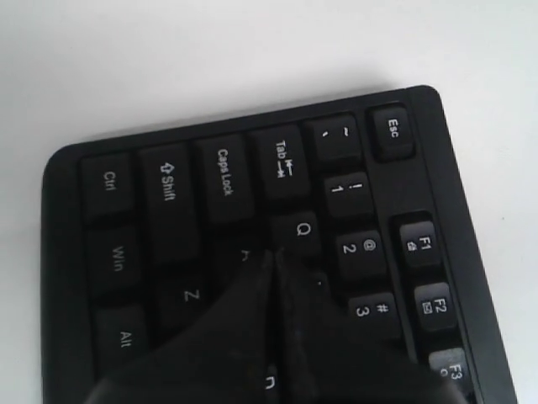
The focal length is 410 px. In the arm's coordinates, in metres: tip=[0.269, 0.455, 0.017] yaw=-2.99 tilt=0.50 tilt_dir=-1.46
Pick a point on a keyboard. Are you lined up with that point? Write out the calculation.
Keyboard: at (348, 183)
Going straight down, the gripper lands at: (268, 289)
Offset right in the picture ≈ 0.025 m
Offset up in the picture ≈ 0.038 m
Picture right, in the arm's axes = (cos(yaw), sin(yaw)) = (cos(-2.99), sin(-2.99)) = (-0.989, -0.151)
Picture up, in the arm's axes = (-sin(yaw), cos(yaw)) = (0.151, -0.989)
Move = offset right * picture right + offset up * picture up = 0.025 * (-0.989, -0.151) + 0.038 * (0.151, -0.989) = (-0.019, -0.041) m
Target = tip + move = (0.269, 0.455) + (-0.019, -0.041) = (0.250, 0.414) m
Length of the move = sqrt((-0.019)^2 + (-0.041)^2) = 0.045 m
Lined up (within 0.02 m)? 0.045 >= 0.02, so no
